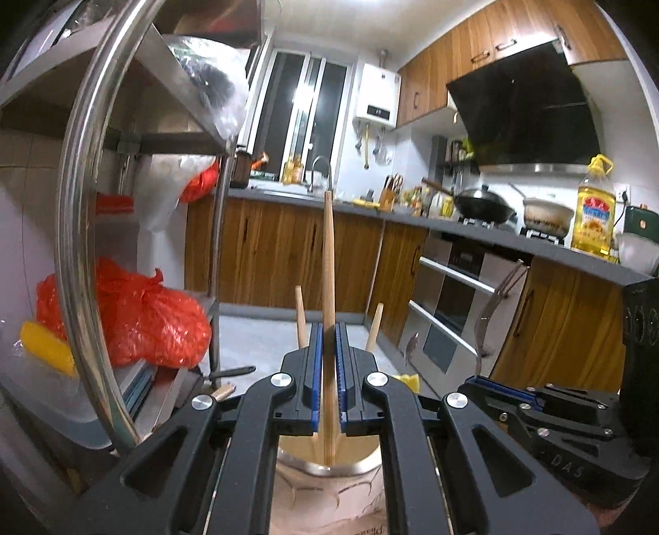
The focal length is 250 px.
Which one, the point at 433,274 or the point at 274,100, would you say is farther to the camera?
the point at 274,100

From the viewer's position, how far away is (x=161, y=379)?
1.013 feet

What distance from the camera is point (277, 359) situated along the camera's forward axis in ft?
3.92

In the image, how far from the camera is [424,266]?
3.656 ft

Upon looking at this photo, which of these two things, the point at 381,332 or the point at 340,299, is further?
the point at 340,299

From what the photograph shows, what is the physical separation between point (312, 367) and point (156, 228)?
0.90 metres

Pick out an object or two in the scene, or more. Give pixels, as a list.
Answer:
- upright wooden chopstick (328,264)

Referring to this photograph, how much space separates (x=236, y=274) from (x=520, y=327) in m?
1.43

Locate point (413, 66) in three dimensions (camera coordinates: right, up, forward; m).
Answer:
(0.707, 1.656, 1.484)

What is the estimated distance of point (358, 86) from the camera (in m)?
1.70

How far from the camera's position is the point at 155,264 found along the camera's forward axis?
0.95 metres

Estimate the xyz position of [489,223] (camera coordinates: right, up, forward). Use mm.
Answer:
(824, 236, 1082)

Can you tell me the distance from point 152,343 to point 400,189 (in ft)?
6.32

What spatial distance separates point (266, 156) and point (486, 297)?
1.88 m

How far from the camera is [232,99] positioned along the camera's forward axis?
0.33 metres

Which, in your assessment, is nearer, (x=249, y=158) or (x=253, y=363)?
(x=253, y=363)

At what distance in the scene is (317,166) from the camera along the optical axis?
194.5 centimetres

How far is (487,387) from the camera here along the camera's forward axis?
12.6cm
